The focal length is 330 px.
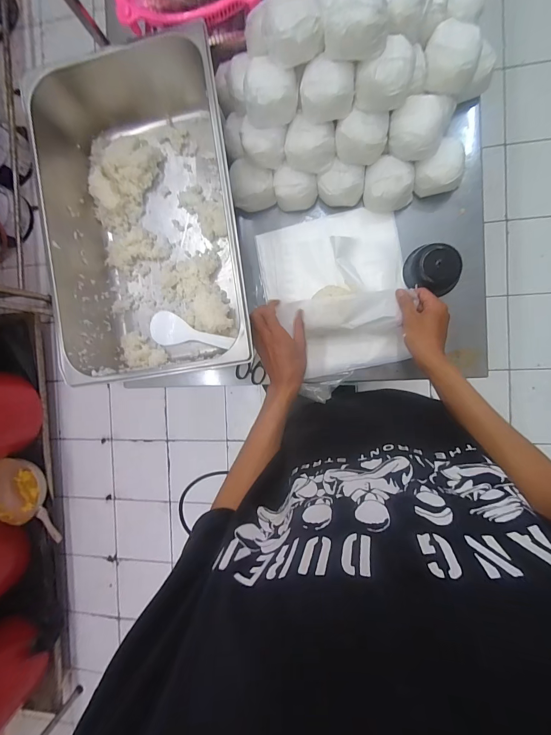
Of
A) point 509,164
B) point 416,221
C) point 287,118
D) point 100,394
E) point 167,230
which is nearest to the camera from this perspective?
point 287,118

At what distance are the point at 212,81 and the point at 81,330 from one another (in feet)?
1.477

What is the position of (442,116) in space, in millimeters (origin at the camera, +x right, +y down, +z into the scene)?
(256, -386, 507)

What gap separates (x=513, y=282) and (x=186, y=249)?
1334 mm

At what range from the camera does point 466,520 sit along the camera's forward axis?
9.67 inches

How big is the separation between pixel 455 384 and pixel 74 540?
78.73 inches

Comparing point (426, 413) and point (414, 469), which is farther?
point (426, 413)

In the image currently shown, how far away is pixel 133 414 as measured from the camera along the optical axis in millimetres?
1621

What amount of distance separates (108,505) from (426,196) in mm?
1859

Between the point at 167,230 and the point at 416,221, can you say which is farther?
the point at 167,230

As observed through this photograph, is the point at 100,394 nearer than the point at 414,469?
No

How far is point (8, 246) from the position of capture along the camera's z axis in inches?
62.27

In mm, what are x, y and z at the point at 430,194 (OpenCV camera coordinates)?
(271, -301, 574)

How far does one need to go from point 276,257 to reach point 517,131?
4.771 feet

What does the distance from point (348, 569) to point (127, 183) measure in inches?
29.16

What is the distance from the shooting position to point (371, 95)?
1.568 feet

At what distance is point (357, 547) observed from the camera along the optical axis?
0.236 meters

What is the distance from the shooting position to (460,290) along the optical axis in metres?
0.581

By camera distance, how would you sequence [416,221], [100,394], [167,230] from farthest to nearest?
1. [100,394]
2. [167,230]
3. [416,221]

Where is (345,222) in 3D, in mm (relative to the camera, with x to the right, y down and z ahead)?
(124, -257, 584)

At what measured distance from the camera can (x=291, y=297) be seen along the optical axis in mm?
626

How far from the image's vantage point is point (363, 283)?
58.8cm

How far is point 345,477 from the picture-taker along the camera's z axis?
13.04 inches
